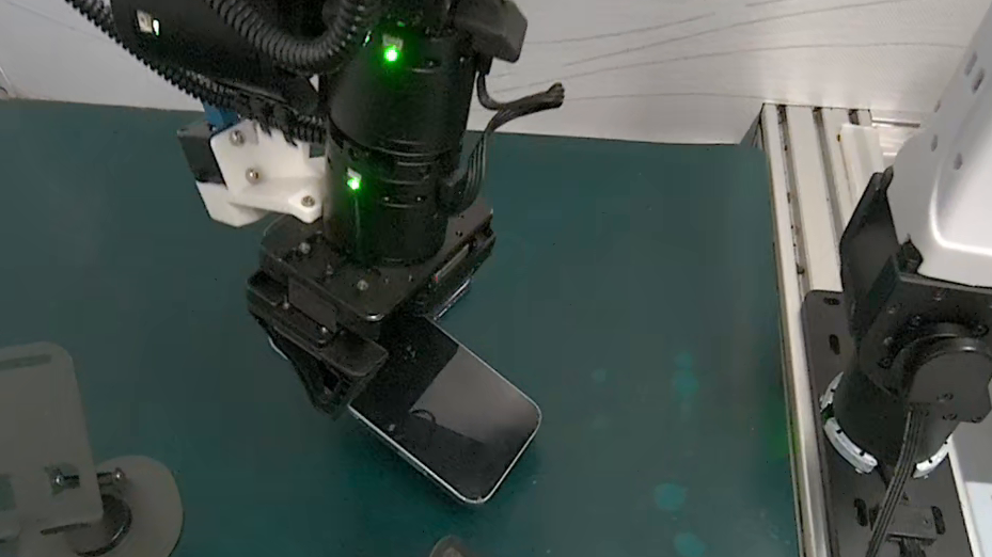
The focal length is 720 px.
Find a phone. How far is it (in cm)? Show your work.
Position in the image: (437, 404)
Opposite edges: (402, 455), (478, 357)
Size in pixels = √((478 - 402)² + (455 - 357)²) = 124 px
Actual size ≈ 6.6 cm
Distance from the camera = focal length · actual size / size in pixels = 720 · 6.6 / 124 = 38.3 cm
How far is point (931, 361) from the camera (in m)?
0.30
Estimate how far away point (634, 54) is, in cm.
58.8
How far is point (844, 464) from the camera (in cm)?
40.0
